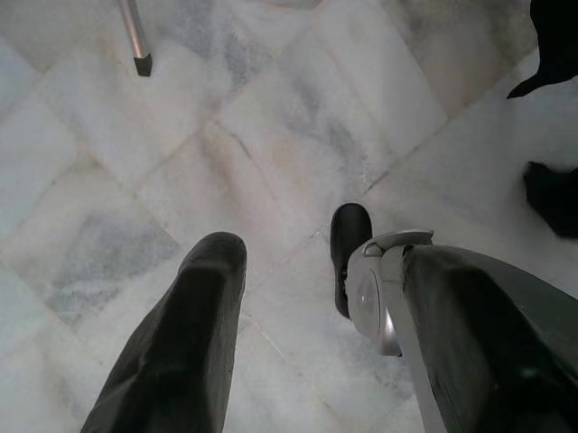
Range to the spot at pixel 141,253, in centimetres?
Close to 66.6 centimetres.
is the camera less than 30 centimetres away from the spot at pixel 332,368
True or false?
false
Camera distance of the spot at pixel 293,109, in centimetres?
Depth: 65.1 centimetres.
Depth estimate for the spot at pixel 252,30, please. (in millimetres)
I'd say 653 millimetres.
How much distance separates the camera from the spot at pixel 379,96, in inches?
Close to 25.4 inches.
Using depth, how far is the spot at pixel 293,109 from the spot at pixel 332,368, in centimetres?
Approximately 46.8 centimetres.
